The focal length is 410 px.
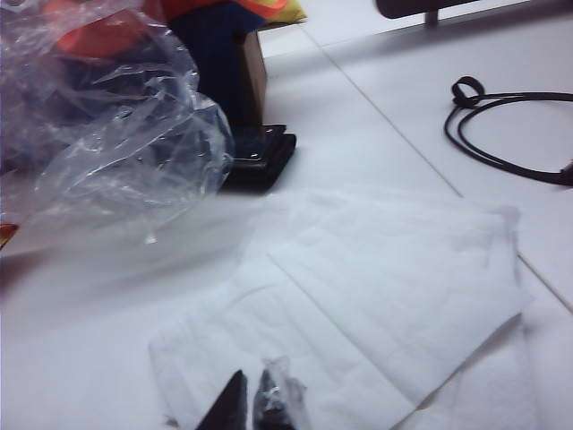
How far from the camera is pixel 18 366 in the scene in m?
0.258

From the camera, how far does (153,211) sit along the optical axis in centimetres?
31.6

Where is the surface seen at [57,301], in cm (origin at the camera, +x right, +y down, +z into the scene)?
(-17.2, 6.4, 30.0)

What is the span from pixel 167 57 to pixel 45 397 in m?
0.251

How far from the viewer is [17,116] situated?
0.355 meters

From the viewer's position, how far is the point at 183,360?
240 millimetres

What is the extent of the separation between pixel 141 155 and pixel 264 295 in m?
0.146

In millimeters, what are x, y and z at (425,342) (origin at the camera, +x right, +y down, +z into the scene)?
(73, 70, 222)

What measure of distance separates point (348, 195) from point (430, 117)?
0.531 ft

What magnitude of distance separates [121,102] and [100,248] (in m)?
0.123

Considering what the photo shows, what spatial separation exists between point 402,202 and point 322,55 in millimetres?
409

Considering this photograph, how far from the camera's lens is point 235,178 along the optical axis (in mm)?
378

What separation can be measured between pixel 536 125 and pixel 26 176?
485 millimetres

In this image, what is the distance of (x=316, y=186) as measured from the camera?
36.3 centimetres

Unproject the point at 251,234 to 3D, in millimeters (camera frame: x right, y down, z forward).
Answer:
(-32, 16, 324)

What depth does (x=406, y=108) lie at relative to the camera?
45.8 centimetres

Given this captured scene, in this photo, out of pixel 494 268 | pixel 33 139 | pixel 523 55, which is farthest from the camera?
pixel 523 55

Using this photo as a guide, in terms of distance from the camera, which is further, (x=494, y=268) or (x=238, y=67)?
(x=238, y=67)

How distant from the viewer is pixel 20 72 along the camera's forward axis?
1.052 ft

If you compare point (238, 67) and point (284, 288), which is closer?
point (284, 288)

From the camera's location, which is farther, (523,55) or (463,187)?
(523,55)

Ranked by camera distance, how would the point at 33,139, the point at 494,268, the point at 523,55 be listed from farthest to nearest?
1. the point at 523,55
2. the point at 33,139
3. the point at 494,268

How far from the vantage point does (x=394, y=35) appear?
676 mm
